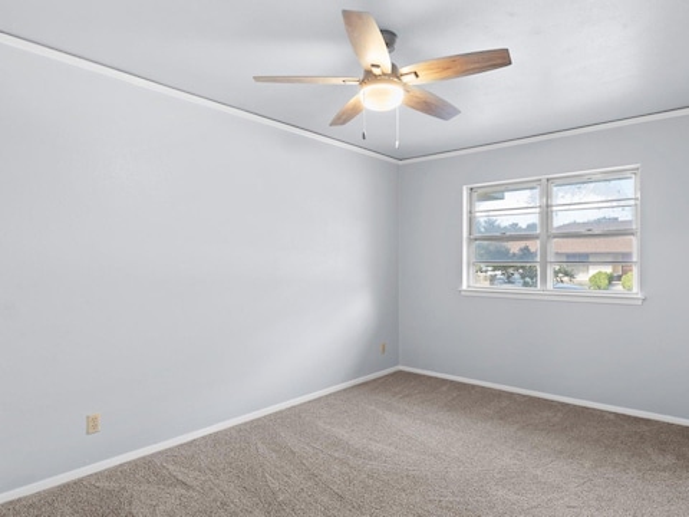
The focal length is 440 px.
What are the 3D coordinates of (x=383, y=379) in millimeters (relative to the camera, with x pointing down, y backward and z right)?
(1314, -4788, 435)

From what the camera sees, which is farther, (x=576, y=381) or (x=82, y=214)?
(x=576, y=381)

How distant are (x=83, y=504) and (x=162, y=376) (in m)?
0.86

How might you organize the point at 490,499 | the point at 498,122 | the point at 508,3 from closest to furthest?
1. the point at 508,3
2. the point at 490,499
3. the point at 498,122

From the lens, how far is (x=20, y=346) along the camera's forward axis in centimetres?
253

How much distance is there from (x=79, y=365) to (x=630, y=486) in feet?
10.9

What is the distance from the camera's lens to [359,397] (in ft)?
13.9

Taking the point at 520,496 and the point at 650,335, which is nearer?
the point at 520,496

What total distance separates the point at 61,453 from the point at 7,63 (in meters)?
2.19

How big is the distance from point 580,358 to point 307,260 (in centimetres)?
263

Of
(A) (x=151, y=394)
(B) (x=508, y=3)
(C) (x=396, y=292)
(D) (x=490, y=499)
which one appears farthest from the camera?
(C) (x=396, y=292)

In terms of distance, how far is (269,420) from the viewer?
3633 mm

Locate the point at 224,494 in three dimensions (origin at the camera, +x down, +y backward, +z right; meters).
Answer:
(1.33, -2.53, -0.67)

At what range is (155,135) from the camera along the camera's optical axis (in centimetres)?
310

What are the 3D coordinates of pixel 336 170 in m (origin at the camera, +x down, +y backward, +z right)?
(-0.88, -4.45, -0.07)

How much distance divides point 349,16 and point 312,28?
0.65m

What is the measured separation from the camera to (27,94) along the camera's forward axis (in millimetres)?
2562

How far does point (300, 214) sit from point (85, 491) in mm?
2519

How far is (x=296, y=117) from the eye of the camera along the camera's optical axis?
373 centimetres

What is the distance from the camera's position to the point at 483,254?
15.5 ft

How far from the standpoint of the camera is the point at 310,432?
3384 mm

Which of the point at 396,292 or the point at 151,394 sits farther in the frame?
the point at 396,292

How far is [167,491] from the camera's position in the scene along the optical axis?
2.57 metres
